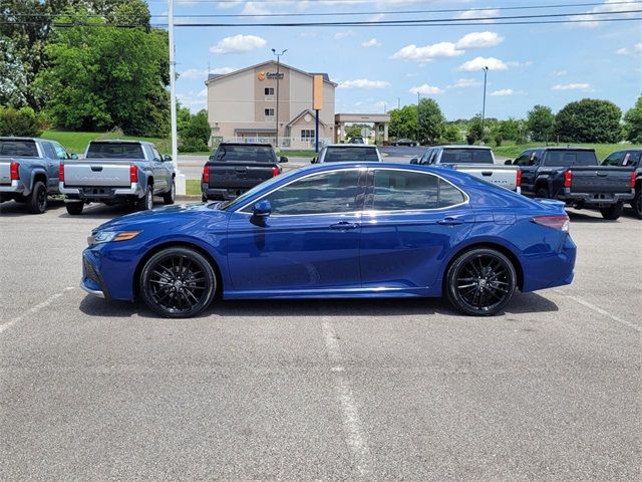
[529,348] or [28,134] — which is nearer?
[529,348]

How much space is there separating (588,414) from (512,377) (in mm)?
693

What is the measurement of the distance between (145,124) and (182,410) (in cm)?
6681

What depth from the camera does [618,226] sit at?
14.0m

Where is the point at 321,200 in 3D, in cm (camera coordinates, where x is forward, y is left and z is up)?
(606, -1, 41)

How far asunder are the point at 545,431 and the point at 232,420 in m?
1.97

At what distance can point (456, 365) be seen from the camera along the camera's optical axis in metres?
4.81

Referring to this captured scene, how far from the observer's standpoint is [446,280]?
20.0ft

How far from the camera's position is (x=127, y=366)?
4.71 meters

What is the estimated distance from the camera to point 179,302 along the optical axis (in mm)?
5926

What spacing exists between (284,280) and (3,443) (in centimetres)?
296

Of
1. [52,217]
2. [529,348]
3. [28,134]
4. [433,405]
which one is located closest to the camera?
[433,405]

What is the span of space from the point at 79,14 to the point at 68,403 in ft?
217

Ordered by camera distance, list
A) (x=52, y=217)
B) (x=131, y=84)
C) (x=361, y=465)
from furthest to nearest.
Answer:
(x=131, y=84) > (x=52, y=217) > (x=361, y=465)

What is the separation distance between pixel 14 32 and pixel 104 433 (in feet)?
255

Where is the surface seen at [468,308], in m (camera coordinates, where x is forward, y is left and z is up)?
(6.12, -1.52, -0.70)

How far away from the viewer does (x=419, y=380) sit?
448 centimetres

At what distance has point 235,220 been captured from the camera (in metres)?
5.91

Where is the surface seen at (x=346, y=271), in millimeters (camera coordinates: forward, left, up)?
(5961, -256, -307)

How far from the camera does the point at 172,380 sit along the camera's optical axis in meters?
4.43

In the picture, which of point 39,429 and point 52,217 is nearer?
point 39,429

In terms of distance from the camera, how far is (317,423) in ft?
12.4

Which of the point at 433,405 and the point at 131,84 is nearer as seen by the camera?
the point at 433,405
